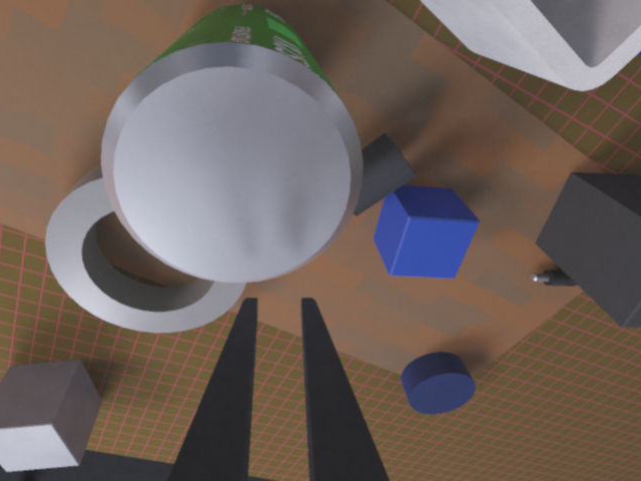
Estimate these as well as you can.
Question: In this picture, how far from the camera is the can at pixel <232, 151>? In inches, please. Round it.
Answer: 4

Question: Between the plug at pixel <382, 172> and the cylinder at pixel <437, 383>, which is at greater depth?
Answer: cylinder

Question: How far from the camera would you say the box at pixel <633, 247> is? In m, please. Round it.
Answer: 0.22

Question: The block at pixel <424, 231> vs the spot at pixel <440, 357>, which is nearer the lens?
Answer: block at pixel <424, 231>

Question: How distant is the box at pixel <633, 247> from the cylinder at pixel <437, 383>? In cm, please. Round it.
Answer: 17

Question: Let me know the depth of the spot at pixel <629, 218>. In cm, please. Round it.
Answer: 22

